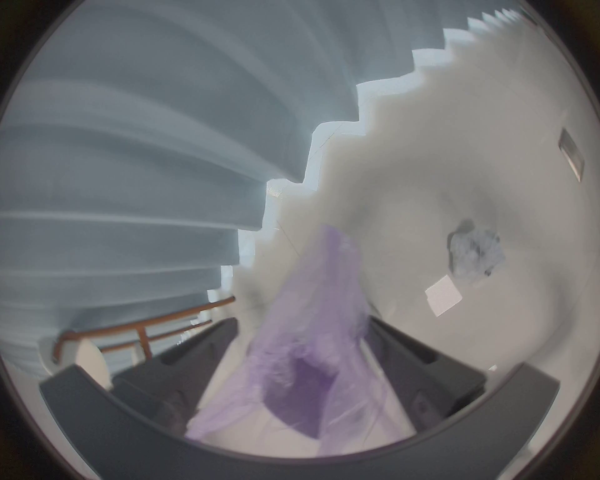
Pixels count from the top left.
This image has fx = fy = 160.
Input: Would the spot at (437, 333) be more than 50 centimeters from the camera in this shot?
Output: No
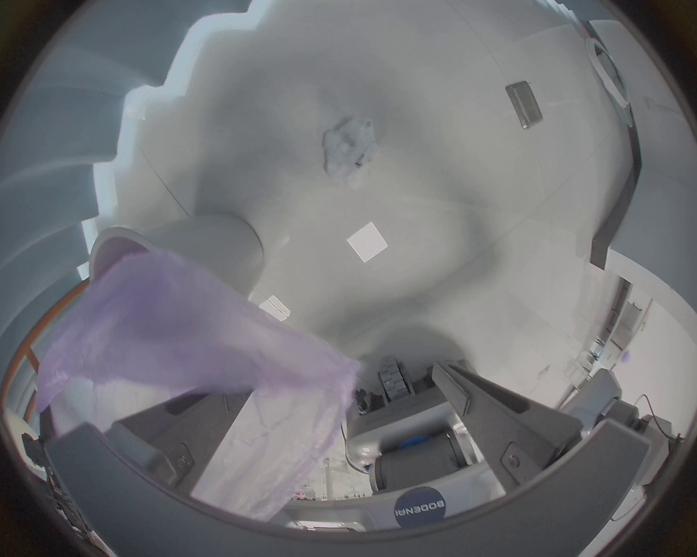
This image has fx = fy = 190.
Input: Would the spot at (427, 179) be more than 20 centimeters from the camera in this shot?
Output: Yes
